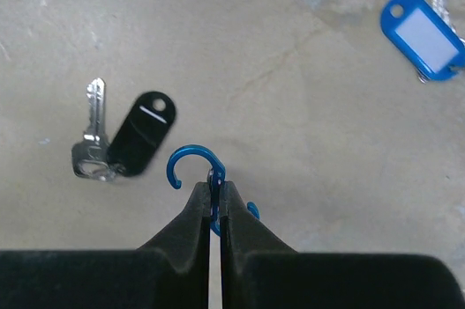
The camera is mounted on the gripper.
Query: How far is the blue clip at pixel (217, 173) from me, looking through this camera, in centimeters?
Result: 14.3 cm
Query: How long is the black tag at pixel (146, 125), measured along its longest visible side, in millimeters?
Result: 48 mm
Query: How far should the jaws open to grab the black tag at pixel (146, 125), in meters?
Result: 0.021 m
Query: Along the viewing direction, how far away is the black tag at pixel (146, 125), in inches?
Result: 6.9 in
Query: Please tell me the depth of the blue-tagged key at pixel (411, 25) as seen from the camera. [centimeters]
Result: 16.4 cm
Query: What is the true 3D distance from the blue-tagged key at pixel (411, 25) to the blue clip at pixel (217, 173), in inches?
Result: 4.6 in
